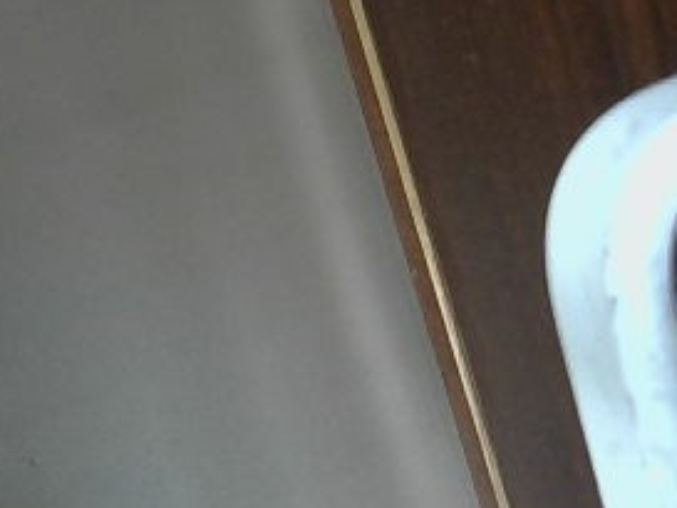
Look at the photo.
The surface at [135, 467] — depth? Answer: ~26.7 cm
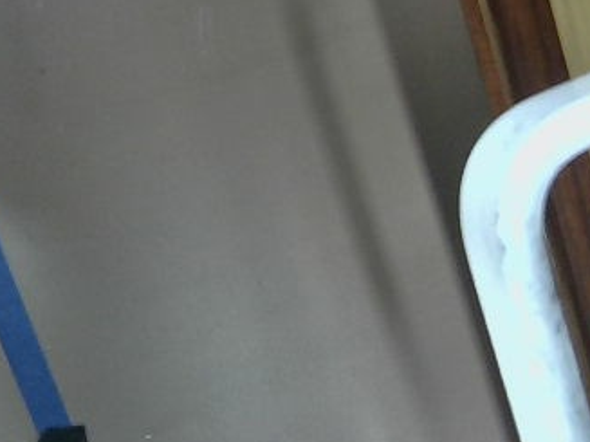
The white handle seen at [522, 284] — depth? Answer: ~14.4 cm
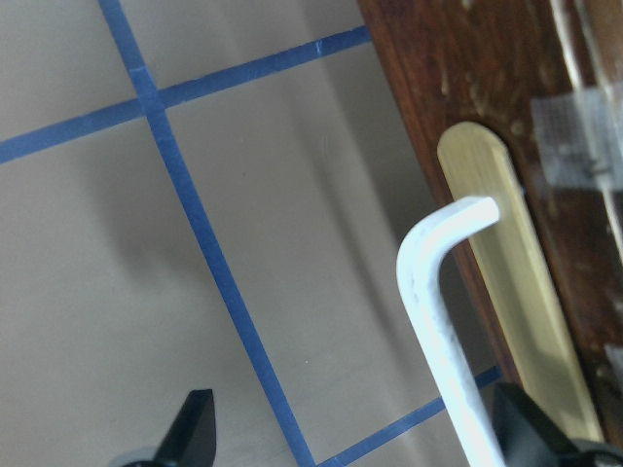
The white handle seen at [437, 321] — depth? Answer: ~14.5 cm
